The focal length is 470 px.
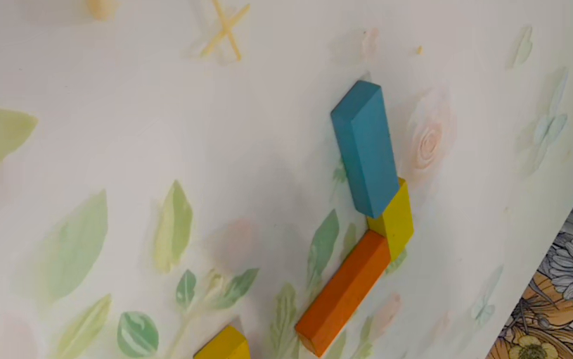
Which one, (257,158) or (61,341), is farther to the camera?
(257,158)

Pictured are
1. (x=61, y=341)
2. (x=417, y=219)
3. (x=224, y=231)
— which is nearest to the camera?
(x=61, y=341)

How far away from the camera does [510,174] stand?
22.06 inches

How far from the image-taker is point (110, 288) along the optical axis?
0.638ft

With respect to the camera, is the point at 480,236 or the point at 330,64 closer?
the point at 330,64

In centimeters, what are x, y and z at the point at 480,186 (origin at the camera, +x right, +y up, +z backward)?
(17.6, -0.5, -51.3)

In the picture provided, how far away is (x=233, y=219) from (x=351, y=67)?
0.105m

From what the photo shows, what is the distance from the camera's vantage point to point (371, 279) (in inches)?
14.37

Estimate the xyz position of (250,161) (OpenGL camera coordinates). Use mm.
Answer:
(-20, 9, -238)

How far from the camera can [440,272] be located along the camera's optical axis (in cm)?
51.8

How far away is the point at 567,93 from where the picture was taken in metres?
0.607

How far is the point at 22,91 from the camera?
0.137 metres

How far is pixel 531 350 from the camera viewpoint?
2.928 feet

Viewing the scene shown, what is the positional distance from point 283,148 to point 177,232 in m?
0.073

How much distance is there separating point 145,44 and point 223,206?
0.091m

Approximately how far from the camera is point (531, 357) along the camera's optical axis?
0.888 m

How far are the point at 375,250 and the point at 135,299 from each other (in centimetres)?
19.8

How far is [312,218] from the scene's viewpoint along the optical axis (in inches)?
11.86

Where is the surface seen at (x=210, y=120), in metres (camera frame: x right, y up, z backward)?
(-0.035, 0.025, -0.207)

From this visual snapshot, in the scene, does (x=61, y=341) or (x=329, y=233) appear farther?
(x=329, y=233)

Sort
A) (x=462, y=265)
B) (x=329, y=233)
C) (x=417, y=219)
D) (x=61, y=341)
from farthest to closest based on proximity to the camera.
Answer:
(x=462, y=265)
(x=417, y=219)
(x=329, y=233)
(x=61, y=341)

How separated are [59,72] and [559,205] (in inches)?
31.26
